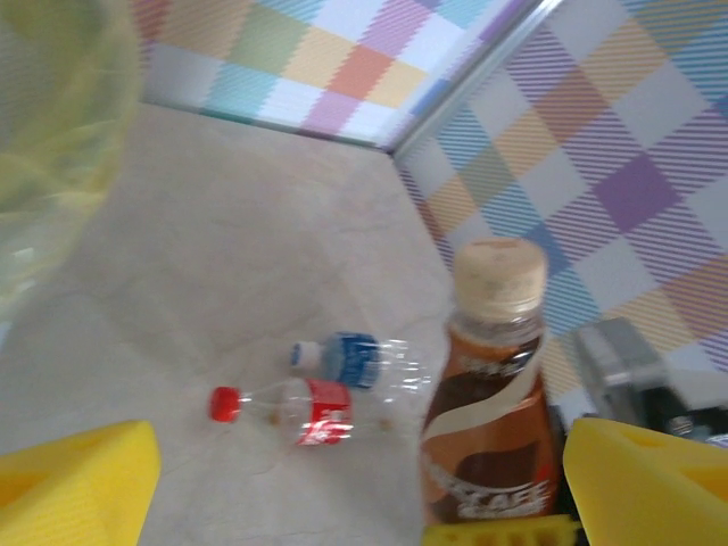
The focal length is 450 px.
**will need to grip the cream cap located at (x=498, y=272), how wide is it
(A) 4.5 cm
(B) 3.0 cm**
(B) 3.0 cm

**What's the camera's distance to the cream cap located at (x=498, y=272)?
(A) 7.1 cm
(B) 14.9 cm**
(B) 14.9 cm

